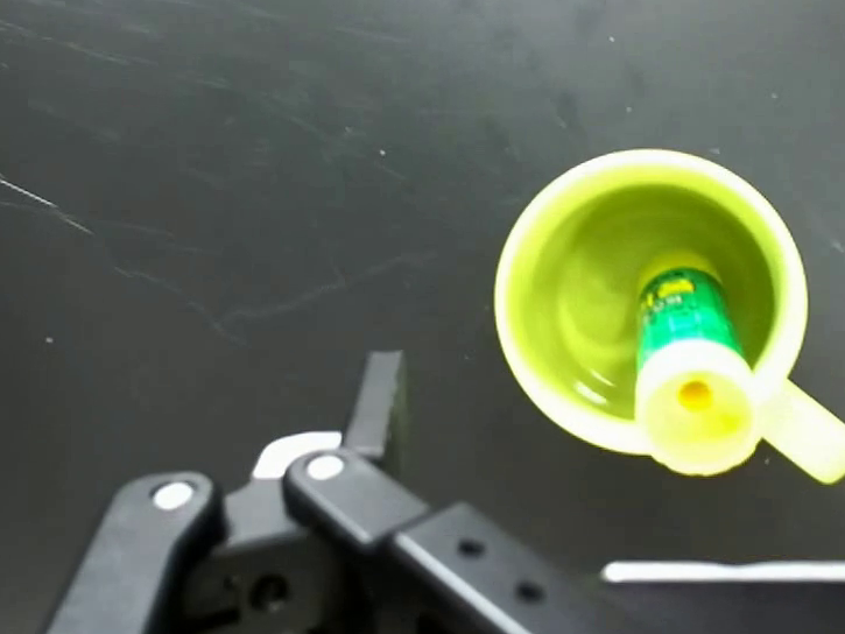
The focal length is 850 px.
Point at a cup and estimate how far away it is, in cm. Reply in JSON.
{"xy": [648, 204], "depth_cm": 28.7}
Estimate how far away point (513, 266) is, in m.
0.251
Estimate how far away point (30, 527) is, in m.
0.400
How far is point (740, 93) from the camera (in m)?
0.327
